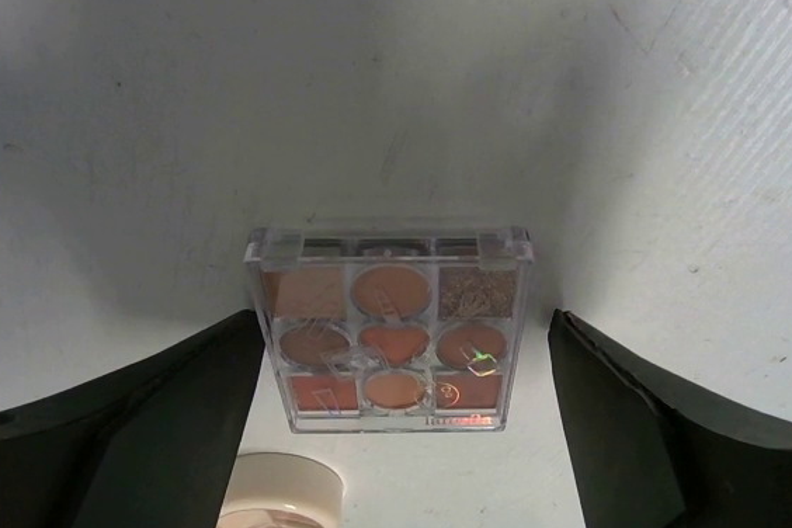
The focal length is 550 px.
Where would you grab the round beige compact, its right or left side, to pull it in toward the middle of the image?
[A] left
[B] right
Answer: [B] right
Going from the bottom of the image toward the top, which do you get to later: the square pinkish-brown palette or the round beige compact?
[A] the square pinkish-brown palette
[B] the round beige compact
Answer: [A] the square pinkish-brown palette
